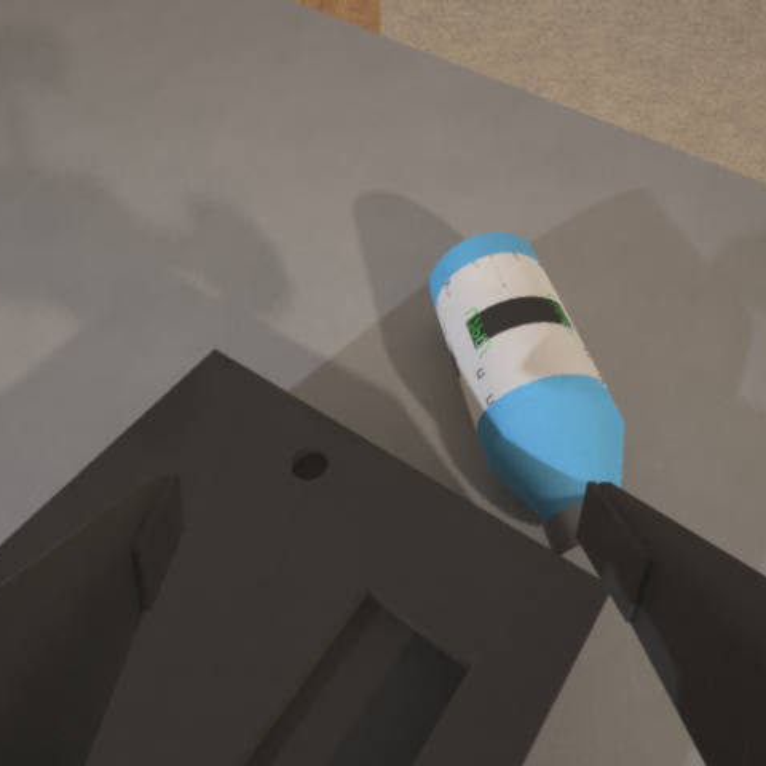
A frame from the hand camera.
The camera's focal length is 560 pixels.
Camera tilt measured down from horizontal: 53°
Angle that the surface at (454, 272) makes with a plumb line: 45°
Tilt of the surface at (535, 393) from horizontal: 18°
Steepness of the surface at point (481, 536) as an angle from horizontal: 0°
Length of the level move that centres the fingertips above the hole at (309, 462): 46 mm
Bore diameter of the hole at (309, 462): 13 mm
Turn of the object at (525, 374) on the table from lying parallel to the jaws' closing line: 82°
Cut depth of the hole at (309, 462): 5 mm
